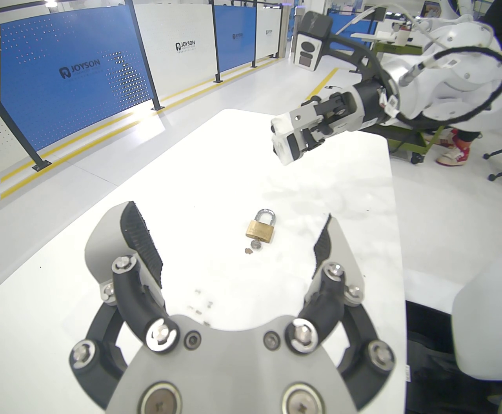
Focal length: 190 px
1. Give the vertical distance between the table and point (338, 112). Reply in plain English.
Its height is 20 cm.
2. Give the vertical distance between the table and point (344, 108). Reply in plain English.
Its height is 20 cm.
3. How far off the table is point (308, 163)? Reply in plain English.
It's 0 cm up.
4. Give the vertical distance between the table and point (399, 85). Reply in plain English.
It's 23 cm up.
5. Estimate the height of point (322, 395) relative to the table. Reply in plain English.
It's 22 cm up.
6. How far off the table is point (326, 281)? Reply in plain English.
It's 20 cm up.
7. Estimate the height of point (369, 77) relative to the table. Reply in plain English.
It's 23 cm up.
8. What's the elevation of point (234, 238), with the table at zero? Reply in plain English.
Its height is 0 cm.
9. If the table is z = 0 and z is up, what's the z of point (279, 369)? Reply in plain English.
Its height is 22 cm.
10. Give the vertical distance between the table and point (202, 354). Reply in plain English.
It's 22 cm up.
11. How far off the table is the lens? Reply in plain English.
The camera is at 28 cm.
